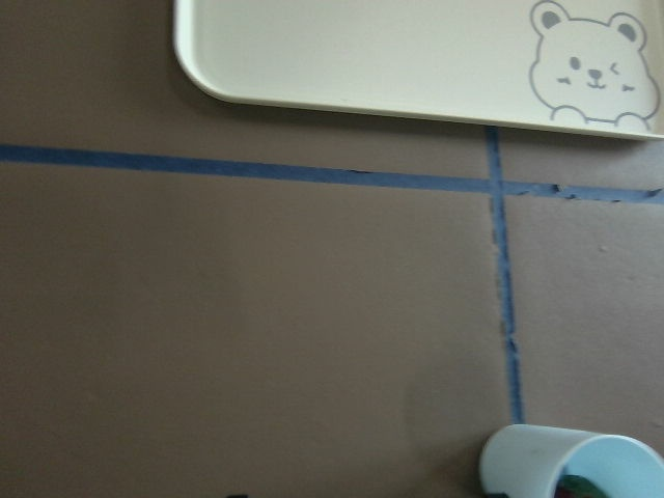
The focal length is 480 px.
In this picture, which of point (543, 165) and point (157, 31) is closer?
point (157, 31)

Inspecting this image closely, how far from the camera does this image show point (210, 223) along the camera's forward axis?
298 mm

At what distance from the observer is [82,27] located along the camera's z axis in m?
0.30

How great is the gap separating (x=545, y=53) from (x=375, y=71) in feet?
0.44

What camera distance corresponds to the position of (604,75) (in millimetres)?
367

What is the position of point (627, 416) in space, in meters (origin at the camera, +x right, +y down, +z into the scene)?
(0.203, 0.114, 0.332)

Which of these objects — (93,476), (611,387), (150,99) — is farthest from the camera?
(611,387)

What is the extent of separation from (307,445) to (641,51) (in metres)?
0.39

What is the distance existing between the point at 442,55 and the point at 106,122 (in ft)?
0.75

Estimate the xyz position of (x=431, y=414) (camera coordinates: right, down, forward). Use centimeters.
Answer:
(6.3, 10.3, 30.7)

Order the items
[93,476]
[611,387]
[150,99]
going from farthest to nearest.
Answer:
1. [611,387]
2. [150,99]
3. [93,476]

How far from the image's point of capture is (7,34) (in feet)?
0.96

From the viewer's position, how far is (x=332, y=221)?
1.026 ft

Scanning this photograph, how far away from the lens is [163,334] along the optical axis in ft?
0.93

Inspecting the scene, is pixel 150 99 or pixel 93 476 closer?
pixel 93 476

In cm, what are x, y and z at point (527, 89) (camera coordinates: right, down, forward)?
(14.2, -11.8, 35.1)

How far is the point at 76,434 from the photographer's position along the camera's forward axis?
0.882 feet

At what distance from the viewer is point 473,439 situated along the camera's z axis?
12.18 inches

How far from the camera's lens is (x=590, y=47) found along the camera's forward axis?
1.207 ft

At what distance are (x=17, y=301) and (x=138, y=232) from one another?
0.08m

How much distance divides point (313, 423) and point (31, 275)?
0.19 metres

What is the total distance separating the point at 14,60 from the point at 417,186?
262 millimetres

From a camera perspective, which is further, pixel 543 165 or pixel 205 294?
pixel 543 165
